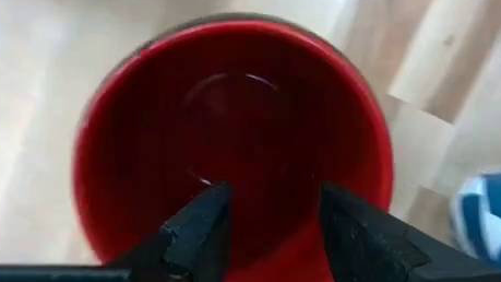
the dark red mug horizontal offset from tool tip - left: 0.016 m
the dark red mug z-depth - 0.178 m
